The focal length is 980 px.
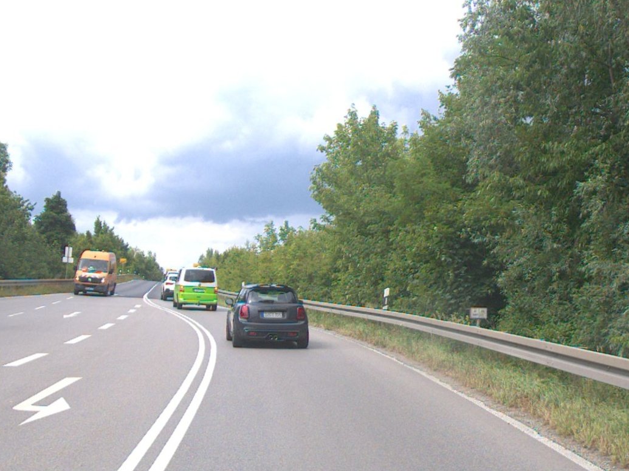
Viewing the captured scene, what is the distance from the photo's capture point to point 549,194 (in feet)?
71.3

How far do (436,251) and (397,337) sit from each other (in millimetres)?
4313

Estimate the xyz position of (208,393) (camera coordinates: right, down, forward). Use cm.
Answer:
(-140, 200, 1296)

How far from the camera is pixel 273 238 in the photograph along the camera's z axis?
173ft

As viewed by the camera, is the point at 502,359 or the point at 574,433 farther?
the point at 502,359

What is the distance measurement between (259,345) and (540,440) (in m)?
13.8

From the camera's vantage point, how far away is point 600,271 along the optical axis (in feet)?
56.9

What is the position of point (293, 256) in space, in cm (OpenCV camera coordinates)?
(-102, 101, 4899)

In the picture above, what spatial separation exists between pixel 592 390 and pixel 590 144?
10157 mm

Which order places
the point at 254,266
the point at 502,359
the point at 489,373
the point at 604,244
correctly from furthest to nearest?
the point at 254,266, the point at 604,244, the point at 502,359, the point at 489,373

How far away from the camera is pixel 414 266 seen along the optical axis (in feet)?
102

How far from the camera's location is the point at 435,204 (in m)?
27.0

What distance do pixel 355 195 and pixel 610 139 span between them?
49.1 feet

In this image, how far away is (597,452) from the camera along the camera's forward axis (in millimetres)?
8648

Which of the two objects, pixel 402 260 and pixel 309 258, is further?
pixel 309 258

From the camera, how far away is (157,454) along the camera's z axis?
333 inches

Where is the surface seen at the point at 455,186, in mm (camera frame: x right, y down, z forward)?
(4312, -1437, 30010)

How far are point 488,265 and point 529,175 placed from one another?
5989 mm

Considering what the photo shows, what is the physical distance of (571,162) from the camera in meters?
20.8

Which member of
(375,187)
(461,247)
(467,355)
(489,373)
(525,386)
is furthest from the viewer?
(375,187)

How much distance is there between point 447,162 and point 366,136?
23.2ft

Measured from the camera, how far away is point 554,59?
23.0 m

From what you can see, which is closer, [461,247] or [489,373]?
[489,373]
